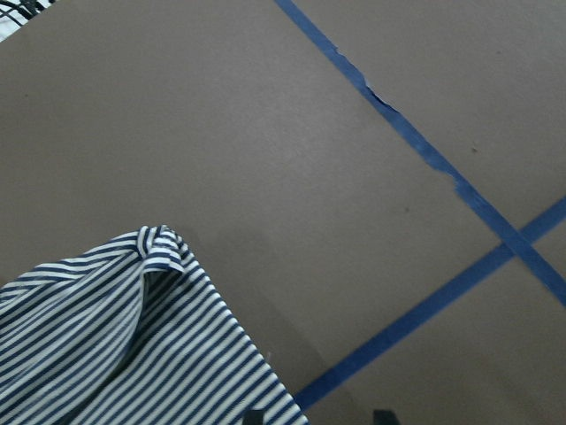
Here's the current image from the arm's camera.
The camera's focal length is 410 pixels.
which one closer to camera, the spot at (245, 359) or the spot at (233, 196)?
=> spot at (245, 359)
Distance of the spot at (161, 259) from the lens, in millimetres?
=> 242
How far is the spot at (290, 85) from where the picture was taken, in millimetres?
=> 296
